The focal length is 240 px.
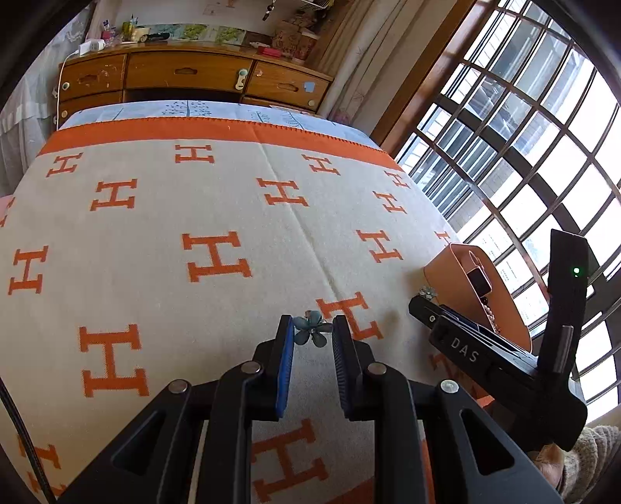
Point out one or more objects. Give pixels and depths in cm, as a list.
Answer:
- wooden dresser (189, 76): 59.0 cm
- box (447, 271): 23.1 cm
- blue flower earring (311, 328): 12.5 cm
- blanket (194, 240): 16.8 cm

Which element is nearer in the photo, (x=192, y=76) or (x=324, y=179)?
(x=324, y=179)

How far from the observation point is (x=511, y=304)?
0.806 feet

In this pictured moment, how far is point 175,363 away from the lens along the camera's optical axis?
0.114 metres

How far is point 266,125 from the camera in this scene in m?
0.338

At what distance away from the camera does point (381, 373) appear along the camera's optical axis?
0.074 m

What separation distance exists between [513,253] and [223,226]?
748 millimetres

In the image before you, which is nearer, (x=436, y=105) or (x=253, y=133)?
(x=253, y=133)

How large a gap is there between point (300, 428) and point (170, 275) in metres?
0.131

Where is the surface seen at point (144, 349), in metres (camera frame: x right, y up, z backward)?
(-0.097, -0.051, -0.109)

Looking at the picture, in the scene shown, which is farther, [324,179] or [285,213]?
[324,179]

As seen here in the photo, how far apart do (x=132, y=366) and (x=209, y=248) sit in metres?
0.103

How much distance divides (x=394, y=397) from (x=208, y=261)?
14.8 centimetres

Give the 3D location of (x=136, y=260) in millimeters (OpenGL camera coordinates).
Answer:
(-122, 2, -137)

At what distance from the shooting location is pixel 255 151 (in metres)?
0.278

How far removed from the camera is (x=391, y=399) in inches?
2.44

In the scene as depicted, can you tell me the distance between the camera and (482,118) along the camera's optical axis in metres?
0.538

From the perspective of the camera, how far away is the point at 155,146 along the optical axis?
213 millimetres
